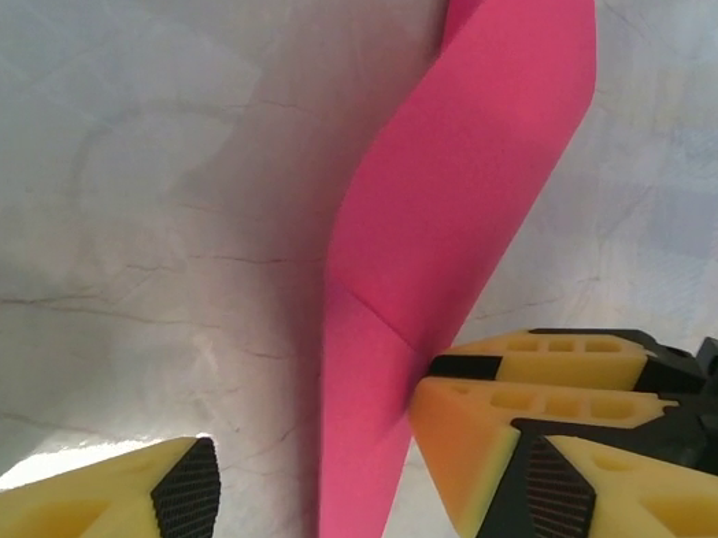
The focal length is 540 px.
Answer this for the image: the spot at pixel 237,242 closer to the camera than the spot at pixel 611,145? yes
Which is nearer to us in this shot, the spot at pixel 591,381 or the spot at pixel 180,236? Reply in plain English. The spot at pixel 180,236 sits closer.
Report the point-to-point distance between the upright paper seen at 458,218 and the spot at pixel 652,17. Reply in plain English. Around 168 millimetres.
